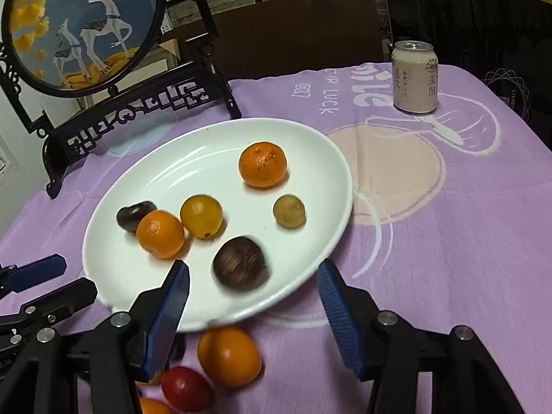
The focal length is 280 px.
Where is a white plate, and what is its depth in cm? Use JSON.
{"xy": [198, 162], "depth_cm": 32.6}
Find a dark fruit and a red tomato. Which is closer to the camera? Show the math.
Dark fruit: at (238, 265), depth ≈ 18.2 cm
Red tomato: at (185, 387), depth ≈ 12.8 cm
Comparison: 12.8 < 18.2
Closer: red tomato
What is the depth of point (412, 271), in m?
0.165
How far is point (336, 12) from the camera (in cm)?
82.0
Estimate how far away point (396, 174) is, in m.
0.238
